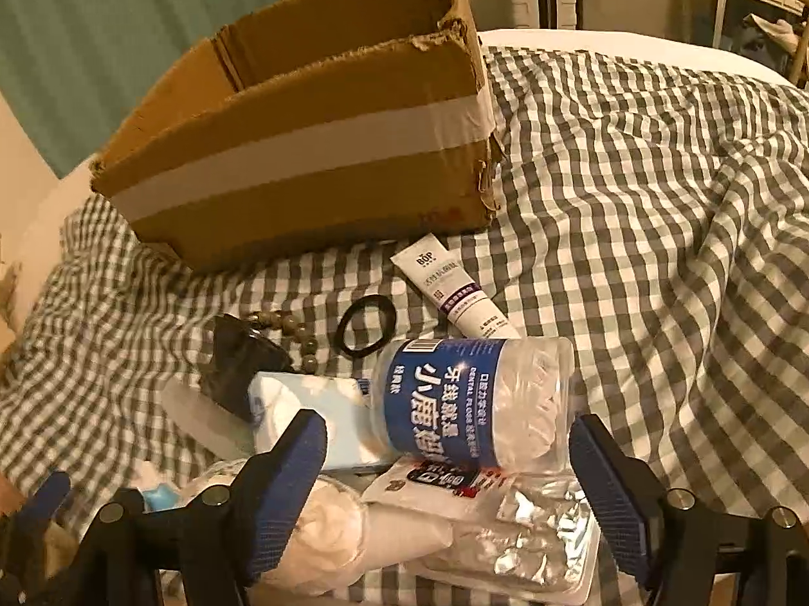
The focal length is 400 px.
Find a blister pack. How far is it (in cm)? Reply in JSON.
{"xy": [514, 542], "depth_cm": 16.5}
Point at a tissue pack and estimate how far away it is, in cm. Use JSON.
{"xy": [349, 418], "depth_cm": 19.3}
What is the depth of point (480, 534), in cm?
16.9
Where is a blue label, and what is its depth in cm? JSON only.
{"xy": [468, 401], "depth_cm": 15.8}
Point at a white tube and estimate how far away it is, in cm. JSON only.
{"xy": [456, 292], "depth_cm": 23.4}
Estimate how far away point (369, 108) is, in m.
0.175
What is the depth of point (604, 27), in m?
1.259
